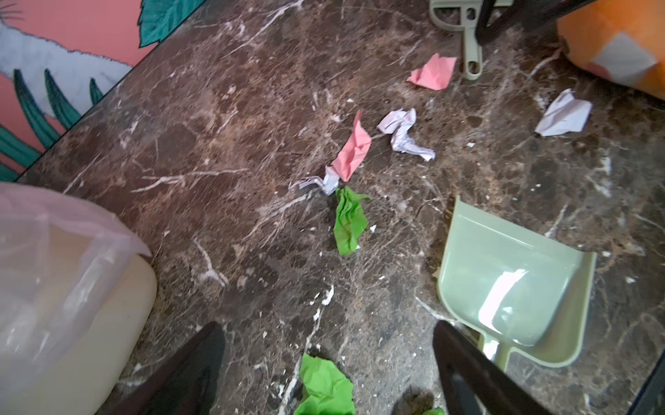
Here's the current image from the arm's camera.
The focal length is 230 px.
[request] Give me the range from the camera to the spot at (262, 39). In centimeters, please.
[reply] 36.3 cm.
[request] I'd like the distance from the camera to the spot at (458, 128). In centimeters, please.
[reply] 28.3 cm.
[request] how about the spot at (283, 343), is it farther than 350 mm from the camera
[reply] No.
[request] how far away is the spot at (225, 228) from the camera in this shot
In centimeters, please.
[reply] 29.2 cm.
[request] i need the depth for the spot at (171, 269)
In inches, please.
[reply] 11.3 in.
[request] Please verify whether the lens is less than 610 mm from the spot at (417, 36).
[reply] Yes.
